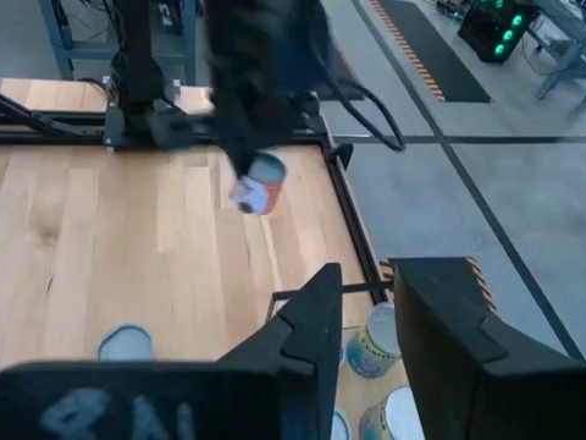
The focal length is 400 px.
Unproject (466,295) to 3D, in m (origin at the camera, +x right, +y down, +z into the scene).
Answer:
(0.780, 0.336, 1.703)

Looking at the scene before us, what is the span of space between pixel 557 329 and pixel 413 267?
72.7cm

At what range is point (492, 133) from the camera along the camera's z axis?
2568 millimetres

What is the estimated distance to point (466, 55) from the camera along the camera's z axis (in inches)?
125.96

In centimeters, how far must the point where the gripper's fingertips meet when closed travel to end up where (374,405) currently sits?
47.8

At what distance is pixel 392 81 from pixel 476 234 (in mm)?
1328

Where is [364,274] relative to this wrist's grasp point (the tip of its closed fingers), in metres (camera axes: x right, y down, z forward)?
(0.108, 0.078, 0.582)

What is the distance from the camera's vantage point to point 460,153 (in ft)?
7.790

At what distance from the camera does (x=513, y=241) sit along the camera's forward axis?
199.2 cm

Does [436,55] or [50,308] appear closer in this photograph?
[50,308]

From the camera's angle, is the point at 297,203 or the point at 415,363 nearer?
the point at 415,363

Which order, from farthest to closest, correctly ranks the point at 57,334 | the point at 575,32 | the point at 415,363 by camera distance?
the point at 575,32 → the point at 57,334 → the point at 415,363

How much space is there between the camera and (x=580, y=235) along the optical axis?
2.106 metres

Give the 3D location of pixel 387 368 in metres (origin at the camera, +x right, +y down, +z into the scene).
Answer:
(0.126, 0.196, 0.511)

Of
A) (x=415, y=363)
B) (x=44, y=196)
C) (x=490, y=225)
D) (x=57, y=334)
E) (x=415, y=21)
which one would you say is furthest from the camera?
(x=415, y=21)

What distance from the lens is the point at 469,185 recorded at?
2207 millimetres

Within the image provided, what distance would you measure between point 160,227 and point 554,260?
2056mm

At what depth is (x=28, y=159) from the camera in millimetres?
728

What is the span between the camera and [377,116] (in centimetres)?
245.4

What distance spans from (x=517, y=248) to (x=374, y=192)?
804mm

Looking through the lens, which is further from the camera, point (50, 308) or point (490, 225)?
point (490, 225)

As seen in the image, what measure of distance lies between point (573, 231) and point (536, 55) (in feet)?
6.527

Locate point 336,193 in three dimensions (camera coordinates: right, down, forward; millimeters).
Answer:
(90, -53, 798)

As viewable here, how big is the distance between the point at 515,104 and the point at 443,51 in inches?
29.49

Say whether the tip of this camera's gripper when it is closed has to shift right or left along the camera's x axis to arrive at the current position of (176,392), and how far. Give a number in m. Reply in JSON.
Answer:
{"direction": "left", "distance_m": 0.030}

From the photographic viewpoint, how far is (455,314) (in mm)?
73

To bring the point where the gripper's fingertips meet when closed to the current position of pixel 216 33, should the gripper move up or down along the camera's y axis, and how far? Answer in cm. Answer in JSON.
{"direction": "up", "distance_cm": 18.4}
